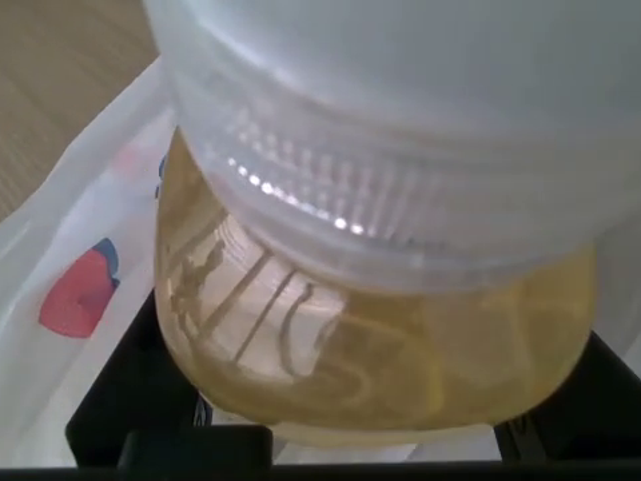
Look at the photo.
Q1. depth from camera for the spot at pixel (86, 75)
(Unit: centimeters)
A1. approx. 30.7 centimeters

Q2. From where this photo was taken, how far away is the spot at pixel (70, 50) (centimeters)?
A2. approx. 32.3 centimeters

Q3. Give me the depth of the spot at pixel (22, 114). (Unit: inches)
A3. approx. 11.4 inches

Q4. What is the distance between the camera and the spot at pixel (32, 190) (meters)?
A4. approx. 0.256 meters

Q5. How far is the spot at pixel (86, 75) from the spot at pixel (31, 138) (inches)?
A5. approx. 2.5 inches

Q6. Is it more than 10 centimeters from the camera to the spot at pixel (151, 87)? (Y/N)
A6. Y

